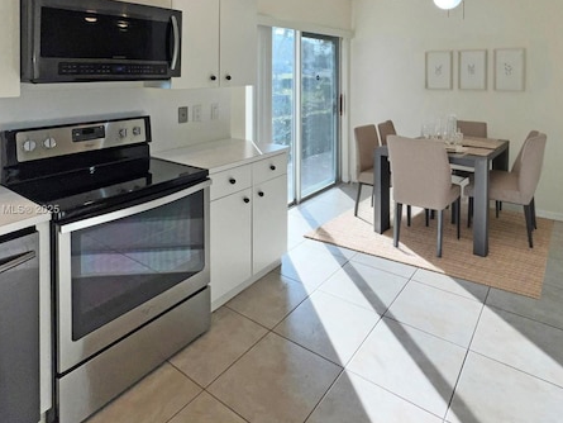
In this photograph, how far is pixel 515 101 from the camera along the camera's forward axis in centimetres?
435

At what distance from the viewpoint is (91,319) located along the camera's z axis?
5.97ft

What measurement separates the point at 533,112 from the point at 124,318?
4.26m

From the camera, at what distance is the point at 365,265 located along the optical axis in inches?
127

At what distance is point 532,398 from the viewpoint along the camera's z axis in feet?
6.07

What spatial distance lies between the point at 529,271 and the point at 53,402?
9.91 ft

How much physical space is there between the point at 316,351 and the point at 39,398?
4.03 feet

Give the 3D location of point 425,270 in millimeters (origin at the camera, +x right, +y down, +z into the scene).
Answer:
(1070, 435, 3131)

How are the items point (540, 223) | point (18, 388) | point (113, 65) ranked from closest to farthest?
1. point (18, 388)
2. point (113, 65)
3. point (540, 223)

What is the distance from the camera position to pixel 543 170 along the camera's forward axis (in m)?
4.28

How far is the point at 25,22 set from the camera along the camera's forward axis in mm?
1783

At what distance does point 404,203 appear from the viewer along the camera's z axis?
351cm

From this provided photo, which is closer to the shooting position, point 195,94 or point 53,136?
point 53,136

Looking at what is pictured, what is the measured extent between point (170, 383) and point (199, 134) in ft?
5.64

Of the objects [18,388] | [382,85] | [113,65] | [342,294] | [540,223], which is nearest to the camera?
[18,388]

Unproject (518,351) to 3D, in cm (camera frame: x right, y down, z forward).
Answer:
(123, 72, 217)

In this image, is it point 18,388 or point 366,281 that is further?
point 366,281

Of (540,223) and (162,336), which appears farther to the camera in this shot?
(540,223)

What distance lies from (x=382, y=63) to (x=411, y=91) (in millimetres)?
516

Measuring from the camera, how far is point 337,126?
5572 millimetres

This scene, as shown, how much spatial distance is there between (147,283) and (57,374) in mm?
501

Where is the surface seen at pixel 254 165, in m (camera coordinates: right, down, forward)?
(-0.16, -0.29, 2.75)

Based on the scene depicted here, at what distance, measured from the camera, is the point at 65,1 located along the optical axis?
1838 mm
